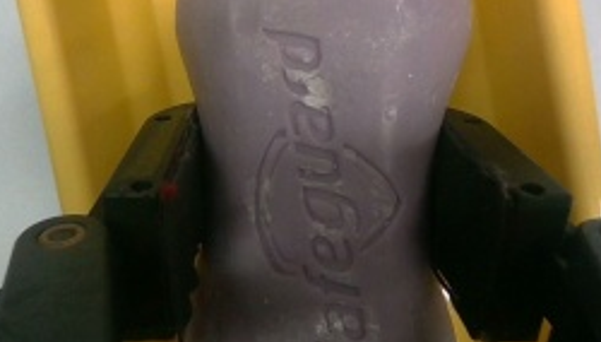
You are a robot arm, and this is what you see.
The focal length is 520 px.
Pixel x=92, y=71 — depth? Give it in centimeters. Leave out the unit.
9.3
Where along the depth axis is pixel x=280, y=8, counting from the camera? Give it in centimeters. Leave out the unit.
7.3
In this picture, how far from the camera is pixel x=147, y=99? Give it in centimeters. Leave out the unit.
10.8
